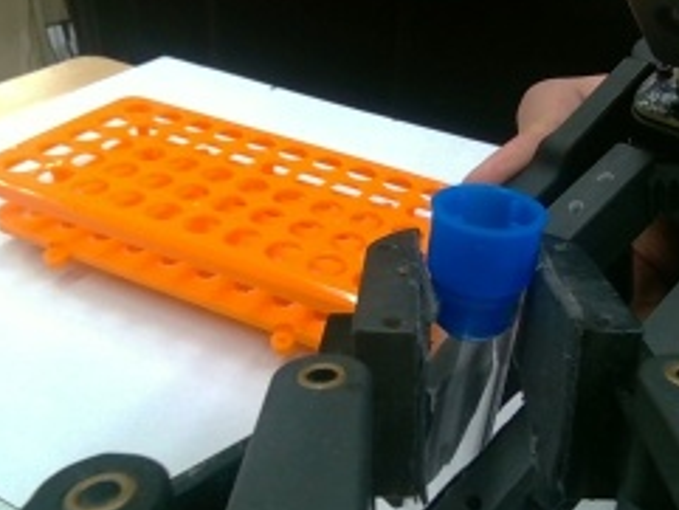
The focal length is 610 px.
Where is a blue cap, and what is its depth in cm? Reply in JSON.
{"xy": [466, 266], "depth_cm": 9.1}
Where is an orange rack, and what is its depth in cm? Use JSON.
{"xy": [223, 212], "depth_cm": 30.5}
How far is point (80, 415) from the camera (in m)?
0.260
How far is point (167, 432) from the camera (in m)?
0.258
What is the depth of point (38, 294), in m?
0.315
